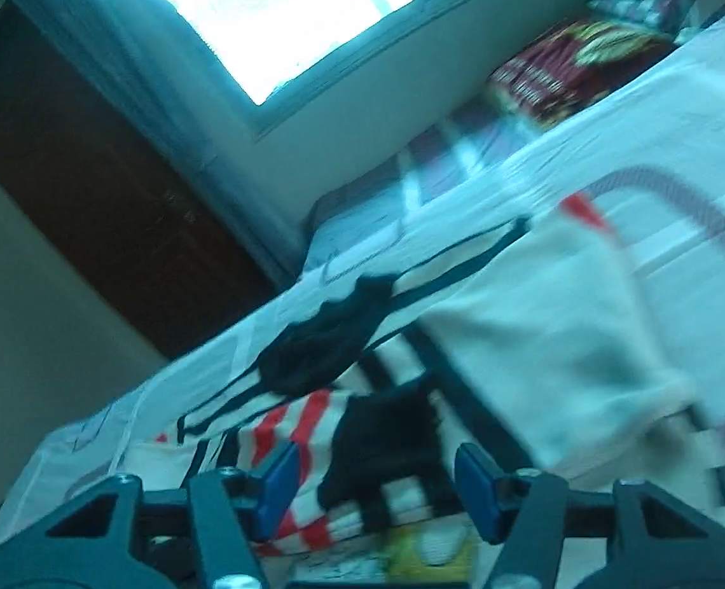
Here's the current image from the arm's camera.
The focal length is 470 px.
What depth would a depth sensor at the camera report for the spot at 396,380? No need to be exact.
0.3 m
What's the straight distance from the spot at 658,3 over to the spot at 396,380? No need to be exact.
1.4 m
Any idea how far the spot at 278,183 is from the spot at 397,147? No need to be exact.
0.5 m
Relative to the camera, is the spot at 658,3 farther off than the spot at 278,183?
no
